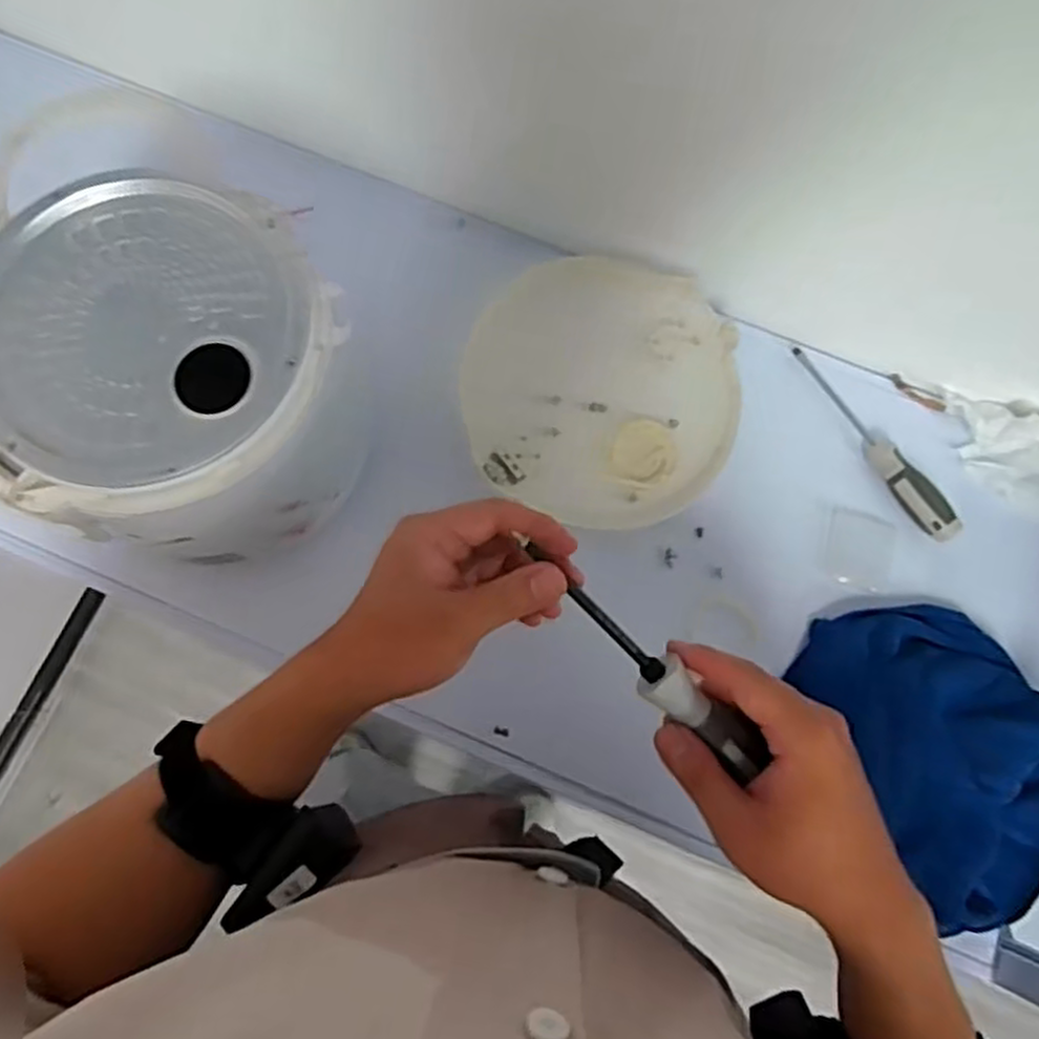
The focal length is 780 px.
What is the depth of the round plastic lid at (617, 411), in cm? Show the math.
Opposite edges: (457, 393), (741, 393)
True size ≈ 21.2 cm
Apparent size = 741 − 457 = 284 px
Depth = focal length × true size ÷ apparent size = 780 × 21.2 ÷ 284 = 58.2 cm
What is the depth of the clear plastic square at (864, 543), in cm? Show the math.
Opposite edges: (859, 511), (859, 588)
True size ≈ 6.0 cm
Apparent size = 588 − 511 = 77 px
Depth = focal length × true size ÷ apparent size = 780 × 6.0 ÷ 77 = 60.8 cm
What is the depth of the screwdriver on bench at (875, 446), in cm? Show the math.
Opposite edges: (794, 347), (952, 537)
True size ≈ 19.4 cm
Apparent size = √((952 − 794)² + (537 − 347)²) = 247 px
Depth = focal length × true size ÷ apparent size = 780 × 19.4 ÷ 247 = 61.3 cm
